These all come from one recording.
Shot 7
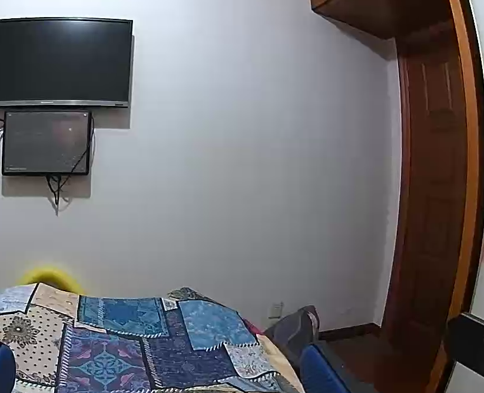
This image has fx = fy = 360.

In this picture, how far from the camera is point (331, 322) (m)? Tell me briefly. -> The depth is 2.19 m.
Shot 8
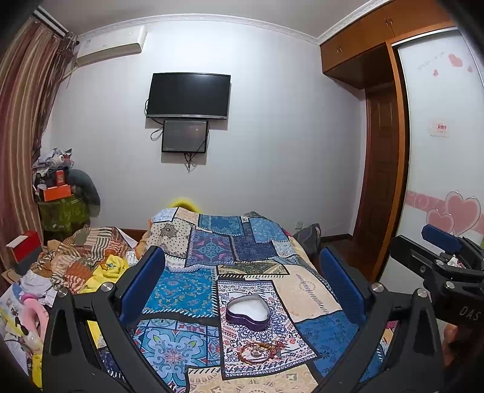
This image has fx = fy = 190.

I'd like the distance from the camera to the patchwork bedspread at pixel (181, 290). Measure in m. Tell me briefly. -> About 0.44 m from the camera.
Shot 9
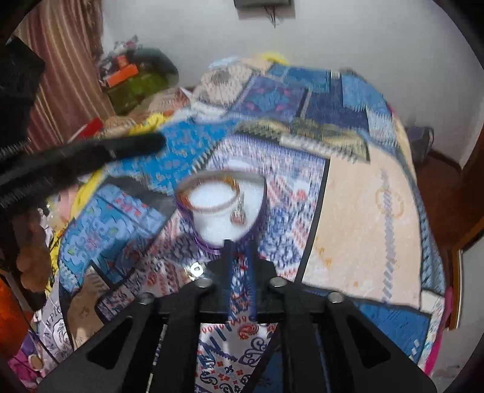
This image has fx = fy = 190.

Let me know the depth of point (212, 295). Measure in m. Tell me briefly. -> The depth is 0.07 m.
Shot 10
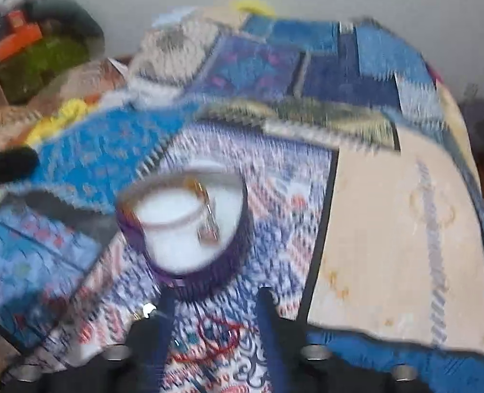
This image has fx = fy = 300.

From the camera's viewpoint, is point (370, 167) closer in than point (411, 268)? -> no
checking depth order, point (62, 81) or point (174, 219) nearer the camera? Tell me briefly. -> I'd say point (174, 219).
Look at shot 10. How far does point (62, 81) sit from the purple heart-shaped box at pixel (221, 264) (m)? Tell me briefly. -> That's roughly 1.24 m.
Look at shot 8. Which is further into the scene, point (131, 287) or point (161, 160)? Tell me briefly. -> I think point (161, 160).
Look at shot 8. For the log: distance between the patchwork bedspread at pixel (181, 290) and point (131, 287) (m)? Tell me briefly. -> Close to 0.44 m.
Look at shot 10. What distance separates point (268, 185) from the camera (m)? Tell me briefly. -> Depth: 0.27 m.
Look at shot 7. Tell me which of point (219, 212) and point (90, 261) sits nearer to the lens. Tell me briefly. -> That would be point (90, 261).
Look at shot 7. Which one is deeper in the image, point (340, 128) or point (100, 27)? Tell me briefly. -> Point (340, 128) is the farther one.
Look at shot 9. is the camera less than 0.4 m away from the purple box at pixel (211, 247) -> yes
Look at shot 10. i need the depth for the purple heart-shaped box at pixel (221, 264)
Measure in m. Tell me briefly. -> It's about 0.18 m away.
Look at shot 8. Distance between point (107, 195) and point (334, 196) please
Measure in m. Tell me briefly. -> I'd say 2.48 m.
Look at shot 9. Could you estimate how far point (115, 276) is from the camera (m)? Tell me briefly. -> Point (115, 276) sits about 0.18 m away.
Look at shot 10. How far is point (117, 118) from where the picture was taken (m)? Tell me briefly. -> Around 0.43 m.
